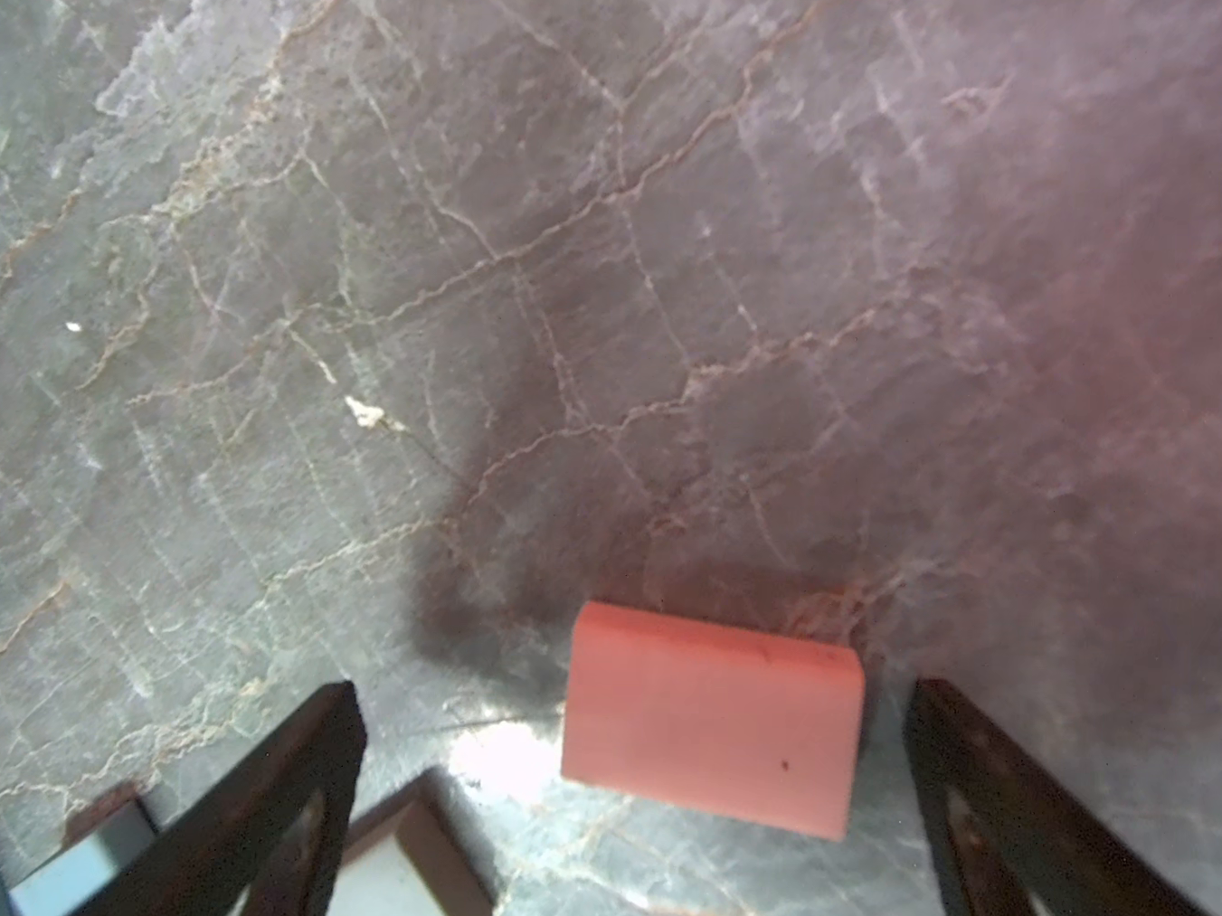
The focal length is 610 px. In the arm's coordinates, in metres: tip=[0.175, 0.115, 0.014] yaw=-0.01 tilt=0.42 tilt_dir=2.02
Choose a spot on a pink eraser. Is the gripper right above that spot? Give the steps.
Pink eraser: pixel (710, 717)
Where the gripper would land: (634, 722)
Error right in the picture ~ 0.012 m
Error up in the picture ~ 0.002 m
Picture right, in the arm's axes = (cos(yaw), sin(yaw)) = (cos(-0.01), sin(-0.01)) = (1.000, -0.010)
Picture up, in the arm's axes = (-sin(yaw), cos(yaw)) = (0.010, 1.000)
Move = error right * picture right + error up * picture up = 0.012 * (1.000, -0.010) + 0.002 * (0.010, 1.000) = (0.012, 0.002) m
Goal = tip + move = (0.175, 0.115) + (0.012, 0.002) = (0.187, 0.117) m
Distance to move = sqrt(0.012**2 + 0.002**2) = 0.012 m
Lined up (within 0.02 m)? 0.012 < 0.02, so yes
